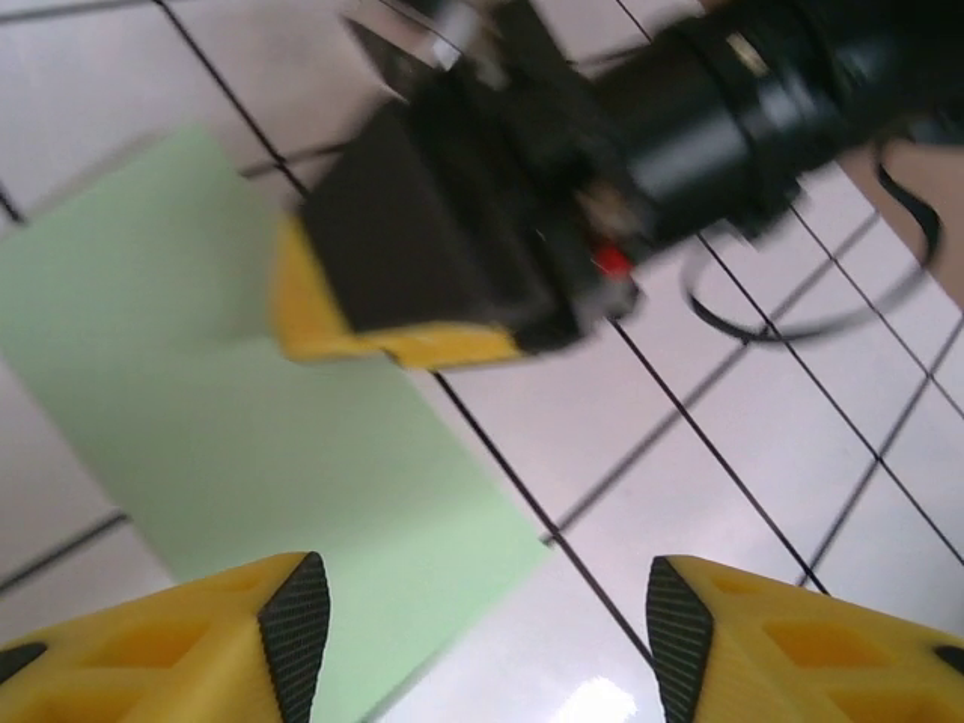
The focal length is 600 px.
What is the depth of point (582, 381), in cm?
28.2
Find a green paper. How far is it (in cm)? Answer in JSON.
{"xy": [226, 407], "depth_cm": 21.5}
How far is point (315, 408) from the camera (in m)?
0.228
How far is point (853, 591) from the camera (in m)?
0.298
